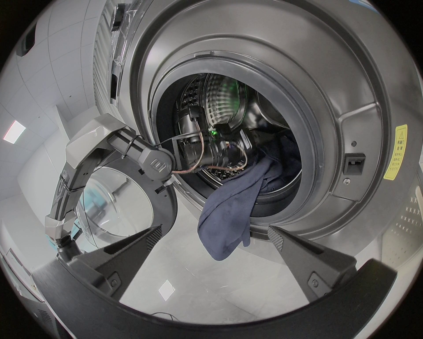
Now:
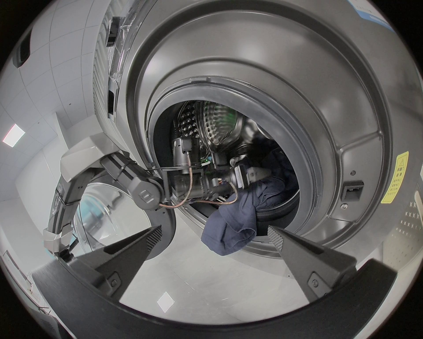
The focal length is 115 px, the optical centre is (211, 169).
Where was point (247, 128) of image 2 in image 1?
[249, 113]
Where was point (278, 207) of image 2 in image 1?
[278, 190]
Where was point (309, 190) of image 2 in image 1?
[311, 161]
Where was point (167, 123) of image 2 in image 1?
[169, 103]
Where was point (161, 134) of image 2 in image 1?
[164, 115]
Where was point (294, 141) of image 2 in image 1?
[294, 108]
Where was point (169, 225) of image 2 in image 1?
[171, 209]
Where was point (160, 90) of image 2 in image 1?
[164, 68]
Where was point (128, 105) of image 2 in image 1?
[131, 87]
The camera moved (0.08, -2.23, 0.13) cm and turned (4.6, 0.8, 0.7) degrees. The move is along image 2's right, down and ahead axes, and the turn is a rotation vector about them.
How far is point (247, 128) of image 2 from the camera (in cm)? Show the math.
In image 1: (249, 113)
Lens distortion: too large to triangulate
Depth by eye ≈ 37.2 cm
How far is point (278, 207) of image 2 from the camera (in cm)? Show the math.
In image 1: (278, 190)
Lens distortion: too large to triangulate
Depth by eye ≈ 23.3 cm
